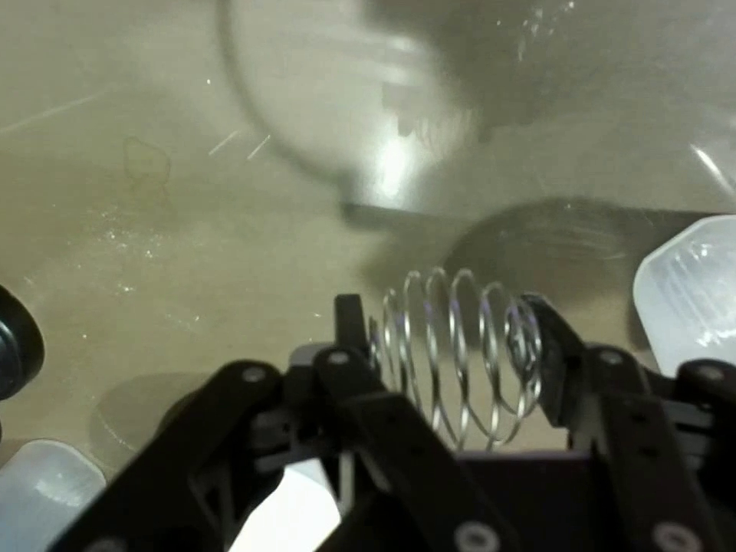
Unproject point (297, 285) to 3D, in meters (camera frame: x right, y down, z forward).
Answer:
(-0.039, 0.005, 0.309)

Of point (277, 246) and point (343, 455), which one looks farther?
point (277, 246)

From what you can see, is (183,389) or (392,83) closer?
(392,83)

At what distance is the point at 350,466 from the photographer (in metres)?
0.103

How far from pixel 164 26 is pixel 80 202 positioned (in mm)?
110

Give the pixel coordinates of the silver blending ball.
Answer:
(459,342)

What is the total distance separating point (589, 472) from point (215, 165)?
0.235m

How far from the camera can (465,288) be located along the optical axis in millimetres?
297

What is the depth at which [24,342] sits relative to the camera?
0.341 m

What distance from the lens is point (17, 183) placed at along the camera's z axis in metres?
0.299

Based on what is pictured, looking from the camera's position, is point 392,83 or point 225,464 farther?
point 392,83

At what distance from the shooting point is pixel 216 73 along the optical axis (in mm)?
258

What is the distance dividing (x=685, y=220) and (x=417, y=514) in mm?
245

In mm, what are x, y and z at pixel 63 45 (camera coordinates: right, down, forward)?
(-144, -109, 260)

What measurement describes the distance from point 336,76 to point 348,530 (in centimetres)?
21.3

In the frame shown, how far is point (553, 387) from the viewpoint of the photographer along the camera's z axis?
14.3 cm

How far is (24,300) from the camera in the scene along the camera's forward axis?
0.340 meters

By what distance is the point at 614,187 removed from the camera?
0.263 meters
